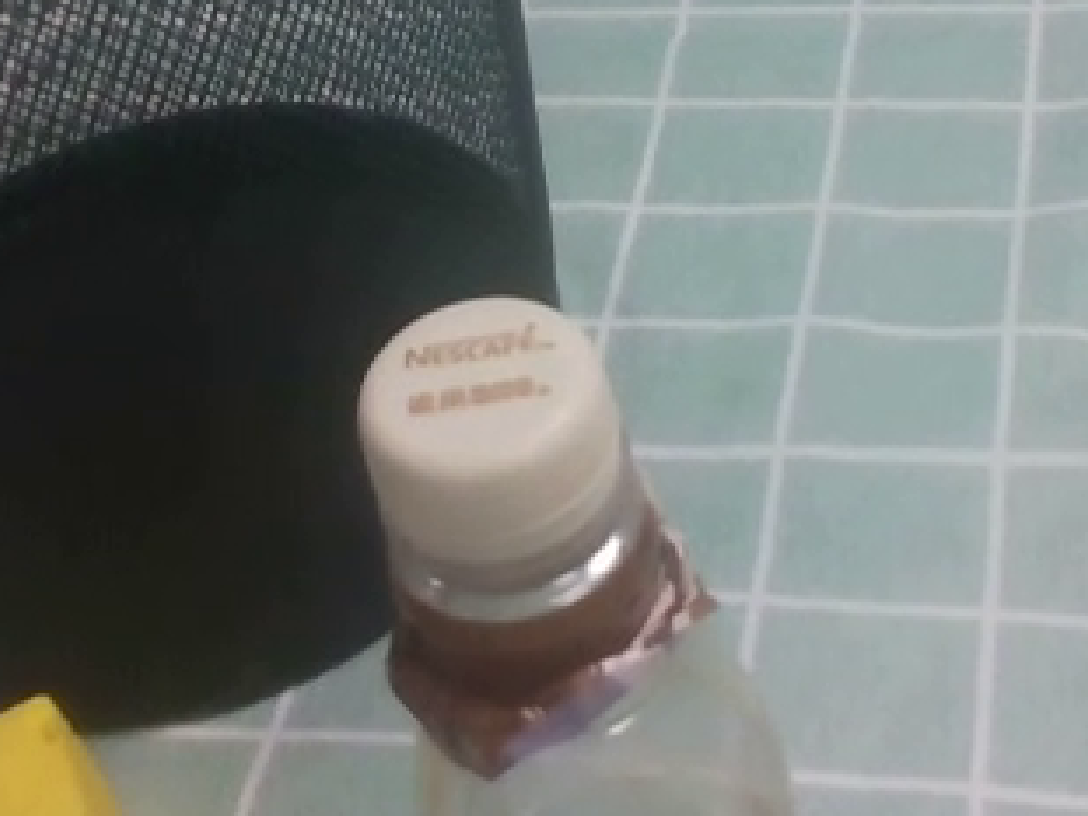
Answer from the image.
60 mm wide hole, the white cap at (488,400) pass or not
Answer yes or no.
Yes
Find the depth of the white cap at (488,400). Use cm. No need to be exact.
Looks like 31 cm.
